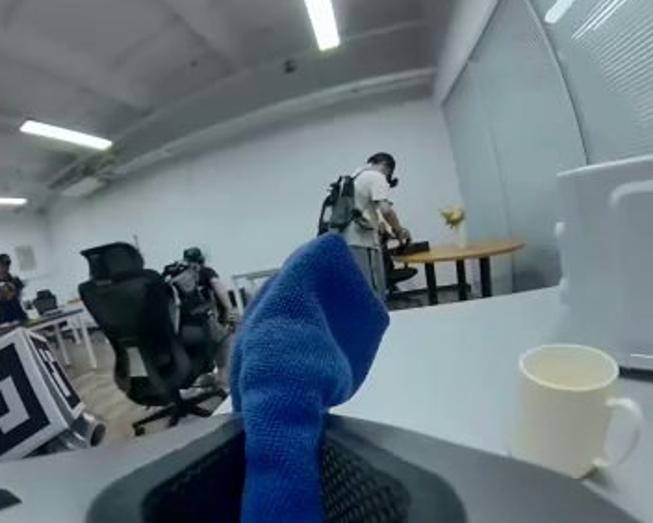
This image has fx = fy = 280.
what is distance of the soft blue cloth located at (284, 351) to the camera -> Roughly 9.0 cm.
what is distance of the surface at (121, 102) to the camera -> Roughly 302.6 cm.
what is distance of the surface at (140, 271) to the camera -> Roughly 112.6 cm.
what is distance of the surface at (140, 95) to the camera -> Roughly 305.7 cm.
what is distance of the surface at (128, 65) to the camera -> Roughly 251.3 cm.
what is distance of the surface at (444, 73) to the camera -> Roughly 286.4 cm.
